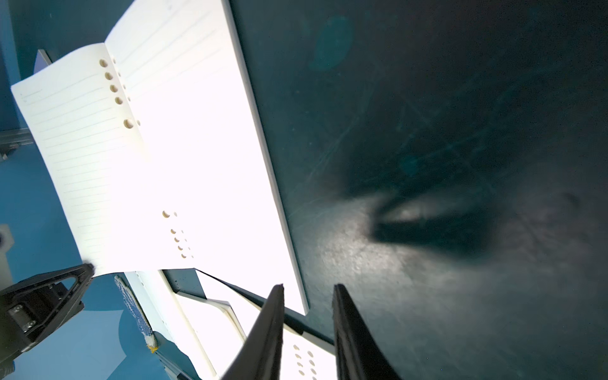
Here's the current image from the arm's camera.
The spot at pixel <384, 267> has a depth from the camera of 10.5 centimeters.
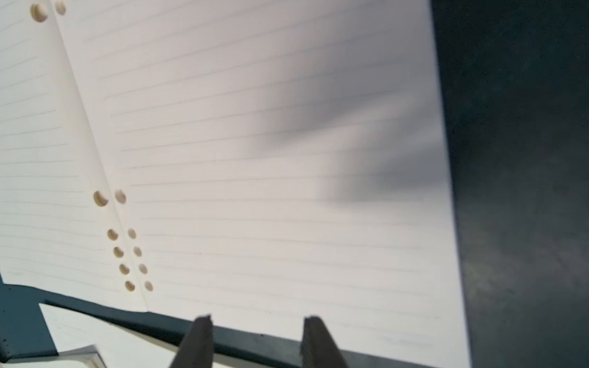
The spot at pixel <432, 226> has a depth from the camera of 12.3 centimeters.
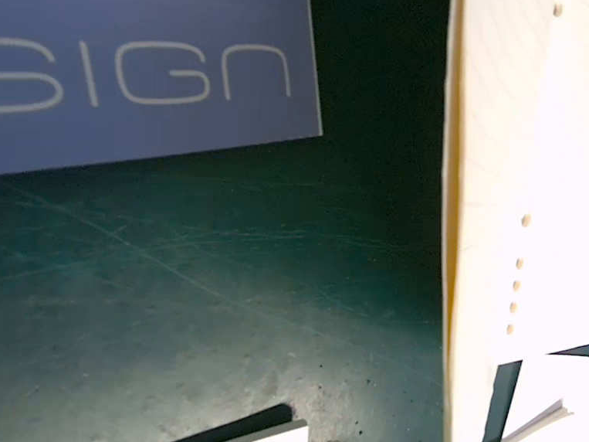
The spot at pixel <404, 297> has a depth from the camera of 19.1 centimeters.
